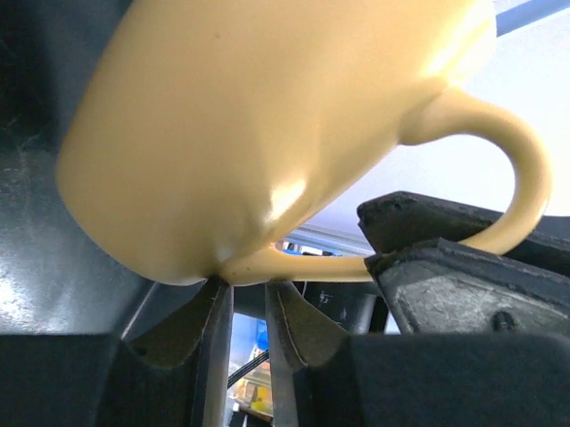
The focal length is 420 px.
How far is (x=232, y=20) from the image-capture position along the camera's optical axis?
88mm

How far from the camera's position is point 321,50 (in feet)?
0.298

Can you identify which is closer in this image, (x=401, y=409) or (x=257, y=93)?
(x=401, y=409)

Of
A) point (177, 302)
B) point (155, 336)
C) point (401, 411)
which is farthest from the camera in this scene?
point (177, 302)

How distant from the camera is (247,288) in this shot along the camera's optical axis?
37.1 centimetres

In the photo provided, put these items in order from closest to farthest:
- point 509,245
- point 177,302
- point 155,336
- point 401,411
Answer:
1. point 401,411
2. point 155,336
3. point 509,245
4. point 177,302

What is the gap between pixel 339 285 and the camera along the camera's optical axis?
34.8 cm

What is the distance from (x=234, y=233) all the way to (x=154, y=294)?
0.485 feet

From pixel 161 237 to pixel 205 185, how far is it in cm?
2.1

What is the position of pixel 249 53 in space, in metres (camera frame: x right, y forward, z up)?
(-0.008, 0.091, 0.035)

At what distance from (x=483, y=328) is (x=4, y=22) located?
146mm

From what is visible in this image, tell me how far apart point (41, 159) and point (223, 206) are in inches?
2.58

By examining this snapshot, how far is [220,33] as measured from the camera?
0.089 meters

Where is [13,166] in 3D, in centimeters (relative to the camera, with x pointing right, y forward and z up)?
(-7.9, 11.6, 1.4)

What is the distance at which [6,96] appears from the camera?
0.108m

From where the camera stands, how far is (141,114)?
95mm

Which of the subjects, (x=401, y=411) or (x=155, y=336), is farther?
(x=155, y=336)

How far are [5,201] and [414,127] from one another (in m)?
0.115

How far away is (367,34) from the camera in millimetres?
90

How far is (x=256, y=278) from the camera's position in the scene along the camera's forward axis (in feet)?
0.412

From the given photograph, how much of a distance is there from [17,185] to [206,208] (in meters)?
0.061

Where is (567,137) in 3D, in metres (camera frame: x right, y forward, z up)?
(0.349, 0.540, 0.094)

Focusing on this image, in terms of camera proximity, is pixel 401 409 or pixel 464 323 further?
pixel 464 323
